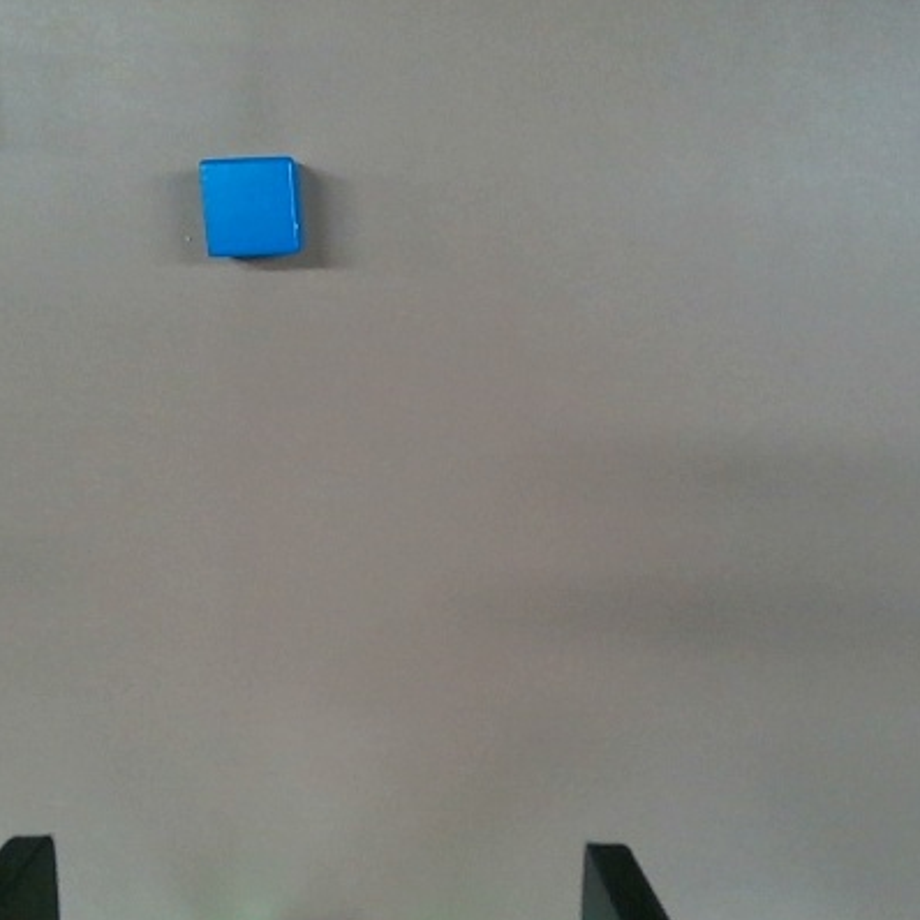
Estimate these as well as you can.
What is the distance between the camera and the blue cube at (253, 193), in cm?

Approximately 47.5cm.

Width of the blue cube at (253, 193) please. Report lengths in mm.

Approximately 52mm.

